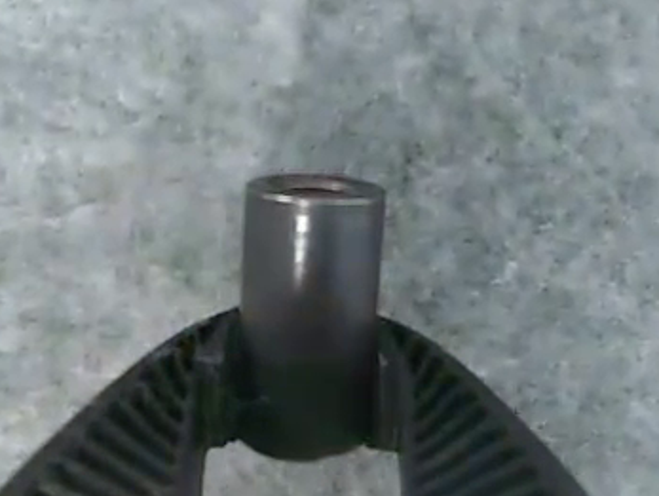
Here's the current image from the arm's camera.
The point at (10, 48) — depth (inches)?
Close to 5.2 inches.
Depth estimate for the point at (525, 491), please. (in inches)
Close to 3.7 inches.
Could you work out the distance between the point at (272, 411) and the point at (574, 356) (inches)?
Estimated: 2.2 inches.
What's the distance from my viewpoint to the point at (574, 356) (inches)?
It's about 5.7 inches away.
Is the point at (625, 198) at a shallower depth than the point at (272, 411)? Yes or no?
no
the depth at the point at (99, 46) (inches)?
Depth: 5.2 inches.
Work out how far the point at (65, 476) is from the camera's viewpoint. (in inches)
It's 3.7 inches away.
